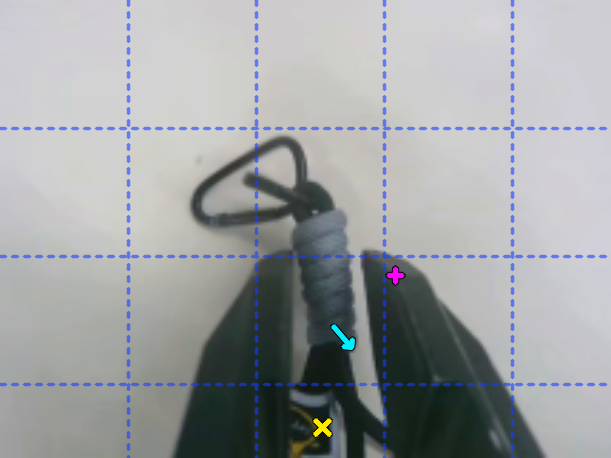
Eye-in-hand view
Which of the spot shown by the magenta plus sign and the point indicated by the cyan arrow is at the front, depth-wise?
spot shown by the magenta plus sign
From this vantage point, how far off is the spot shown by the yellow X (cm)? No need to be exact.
9
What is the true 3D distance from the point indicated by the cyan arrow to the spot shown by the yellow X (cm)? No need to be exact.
2
